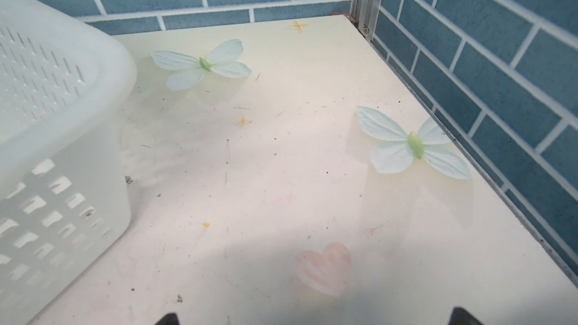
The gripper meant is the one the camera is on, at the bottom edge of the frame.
Operator: For the white perforated basket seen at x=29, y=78, what's the left/right correction for the gripper?
Robot: Left: 6.9 inches
Operator: Along the line the hand is pointing, how far ahead of the fingertips does the white perforated basket lie?
Robot: ~4.3 inches
Operator: Based on the wrist camera image, which vertical direction must the end effector shift to point directly at the white perforated basket?
Robot: Up
